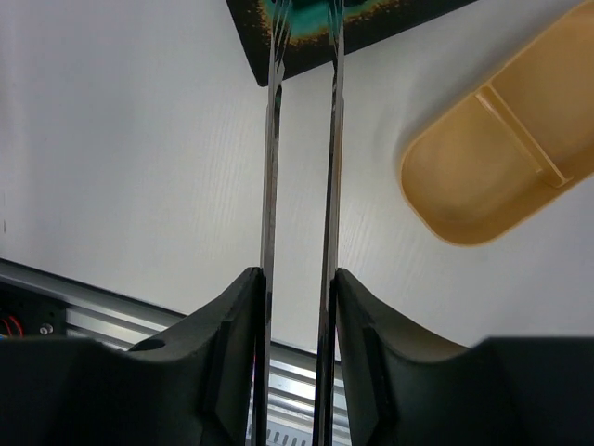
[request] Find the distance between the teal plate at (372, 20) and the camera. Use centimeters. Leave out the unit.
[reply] 26.4
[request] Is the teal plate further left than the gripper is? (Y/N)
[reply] N
